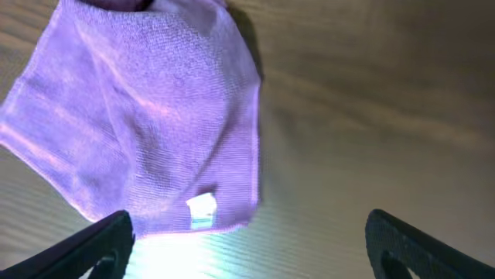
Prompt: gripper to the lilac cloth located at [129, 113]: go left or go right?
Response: Left.

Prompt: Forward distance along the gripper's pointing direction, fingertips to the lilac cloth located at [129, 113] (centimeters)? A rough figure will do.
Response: About 12cm.

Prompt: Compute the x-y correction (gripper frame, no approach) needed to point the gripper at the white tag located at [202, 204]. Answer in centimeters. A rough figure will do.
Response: 4cm to the left, then 7cm down.

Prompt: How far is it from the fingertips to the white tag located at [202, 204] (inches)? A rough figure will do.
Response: About 5in.

